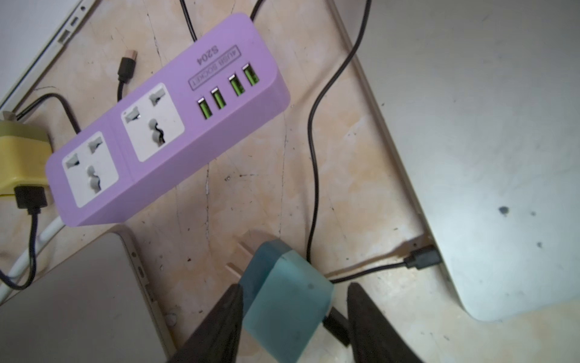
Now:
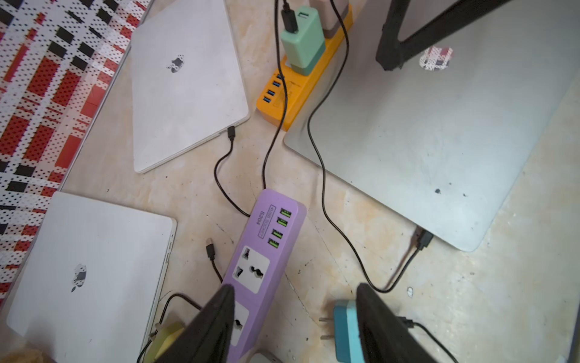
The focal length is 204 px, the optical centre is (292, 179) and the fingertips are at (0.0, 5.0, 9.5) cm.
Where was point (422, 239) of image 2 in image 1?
[420, 256]
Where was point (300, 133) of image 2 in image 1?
out of view
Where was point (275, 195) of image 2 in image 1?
[251, 34]
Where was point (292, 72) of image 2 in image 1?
out of view
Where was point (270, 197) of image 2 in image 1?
[241, 32]
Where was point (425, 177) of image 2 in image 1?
[503, 179]
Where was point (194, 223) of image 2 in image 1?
[124, 15]
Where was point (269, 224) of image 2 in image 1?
[215, 75]
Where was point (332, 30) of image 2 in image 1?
out of view
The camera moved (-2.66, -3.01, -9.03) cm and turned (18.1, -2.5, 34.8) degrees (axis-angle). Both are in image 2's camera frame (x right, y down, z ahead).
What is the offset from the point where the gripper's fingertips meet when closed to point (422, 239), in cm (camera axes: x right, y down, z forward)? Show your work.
Match in image 1: (420, 256)
Lens distortion: small
Corrected for the turn = (420, 256) rotated by (-18.1, 2.5, -34.8) degrees = (493, 230)
Disparity in x = 493 − 422 = 71 px
Pixels from centre = 493 − 292 = 201 px
Depth = (focal length × move right − pixels from centre × move ahead) ÷ disparity = (204 × (-2.66) − 201 × (-9.03)) ÷ 71 = (-542.64 − (-1815.03)) ÷ 71 = 1272.39 ÷ 71 = 17.9 cm
Right of the camera ≈ 11.4 cm
Down from the camera ≈ 5.0 cm
From the fingertips = (right, down, depth) − fingertips = (11.4, 5.0, 17.9) − (0.0, 5.0, 9.5) = (11.4, 0.0, 8.4) cm
If I closed now, would that point be between the fingertips? no
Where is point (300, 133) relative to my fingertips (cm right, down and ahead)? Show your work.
Match in image 1: out of view, so can't triangulate
Estimated depth ≈ 24.5 cm
Right of the camera ≈ 1.0 cm
Down from the camera ≈ -5.2 cm
From the fingertips = (right, down, depth) − fingertips = (1.0, -5.2, 24.5) − (0.0, 5.0, 9.5) = (1.0, -10.2, 15.0) cm
If I closed now, would that point be between the fingertips? no
